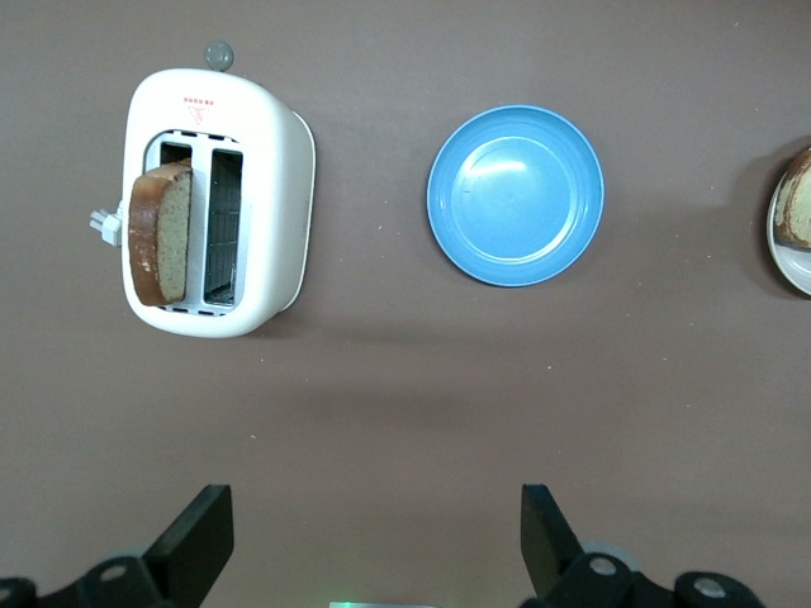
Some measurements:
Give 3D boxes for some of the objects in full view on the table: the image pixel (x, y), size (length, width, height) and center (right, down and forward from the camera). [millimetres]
1. blue plate: [516, 194]; [193, 193, 22]; [123, -120, 560] mm

